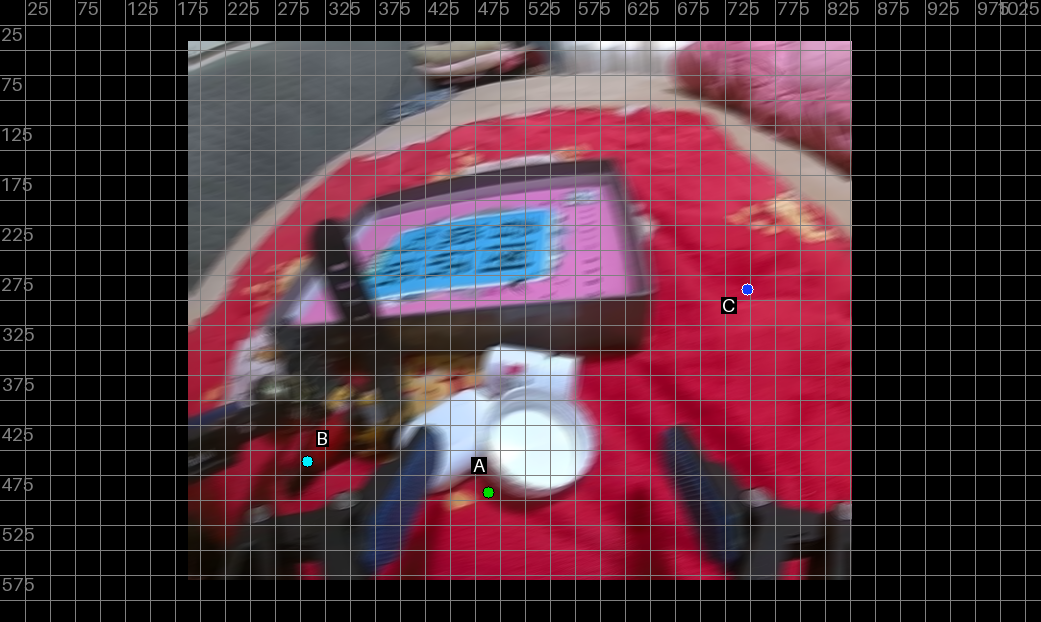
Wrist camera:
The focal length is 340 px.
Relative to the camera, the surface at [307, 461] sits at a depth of 15.1 centimetres.
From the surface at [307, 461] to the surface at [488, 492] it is 11.1 centimetres.
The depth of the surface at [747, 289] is 20.1 centimetres.
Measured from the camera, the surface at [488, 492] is 13.8 centimetres away.
